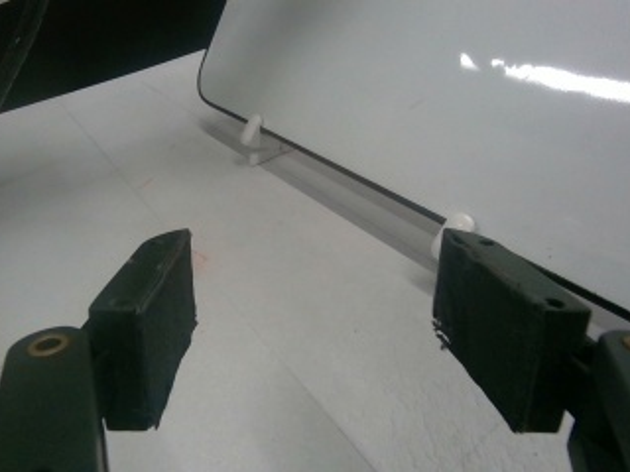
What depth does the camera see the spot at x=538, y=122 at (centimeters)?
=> 18.0 centimeters
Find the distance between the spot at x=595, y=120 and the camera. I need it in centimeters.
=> 16.7 centimeters
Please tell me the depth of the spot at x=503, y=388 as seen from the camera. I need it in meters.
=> 0.082 meters
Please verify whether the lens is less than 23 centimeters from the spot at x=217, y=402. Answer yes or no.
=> yes
